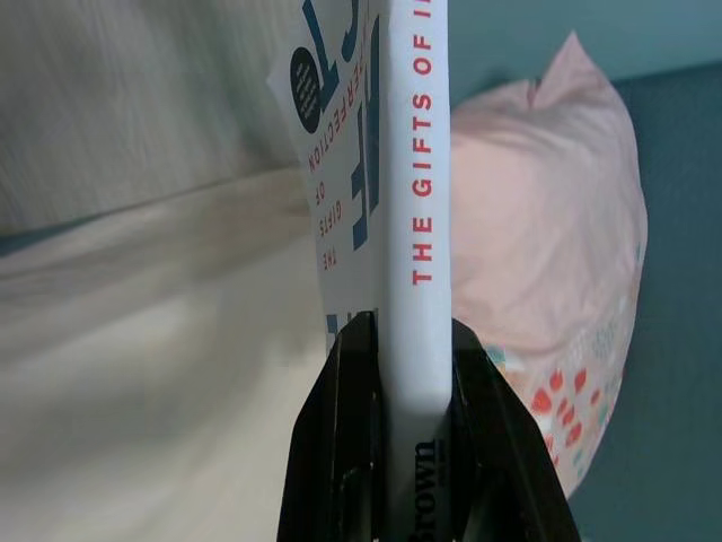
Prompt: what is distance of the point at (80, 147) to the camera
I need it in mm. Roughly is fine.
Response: ~617 mm

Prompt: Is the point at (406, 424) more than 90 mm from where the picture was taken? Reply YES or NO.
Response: NO

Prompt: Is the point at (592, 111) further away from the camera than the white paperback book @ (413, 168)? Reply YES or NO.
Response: YES

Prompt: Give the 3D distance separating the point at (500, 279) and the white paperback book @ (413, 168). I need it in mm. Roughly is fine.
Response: ~381 mm

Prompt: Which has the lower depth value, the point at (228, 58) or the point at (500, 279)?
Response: the point at (500, 279)

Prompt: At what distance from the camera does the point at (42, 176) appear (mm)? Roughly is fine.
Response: ~597 mm

